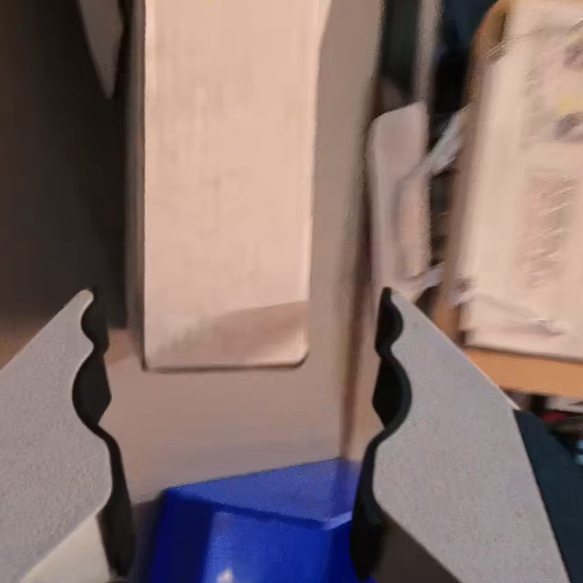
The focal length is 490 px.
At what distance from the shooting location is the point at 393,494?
0.237ft

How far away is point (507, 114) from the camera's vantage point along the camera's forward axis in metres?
0.439

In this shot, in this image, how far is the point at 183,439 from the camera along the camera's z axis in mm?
276

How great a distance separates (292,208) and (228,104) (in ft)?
0.111

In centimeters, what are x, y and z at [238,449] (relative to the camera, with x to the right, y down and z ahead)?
(-3.7, 11.0, 32.8)

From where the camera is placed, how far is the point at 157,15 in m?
0.128

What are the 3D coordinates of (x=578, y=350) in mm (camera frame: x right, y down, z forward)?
(231, 51, 421)

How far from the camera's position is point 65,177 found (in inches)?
7.96

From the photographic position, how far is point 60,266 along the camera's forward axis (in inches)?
7.93

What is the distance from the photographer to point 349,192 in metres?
0.460

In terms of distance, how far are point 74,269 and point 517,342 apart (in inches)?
14.00

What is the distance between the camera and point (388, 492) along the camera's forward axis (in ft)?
0.238

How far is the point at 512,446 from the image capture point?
8.3 centimetres

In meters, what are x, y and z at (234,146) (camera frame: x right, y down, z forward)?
(-0.017, -0.040, 0.140)
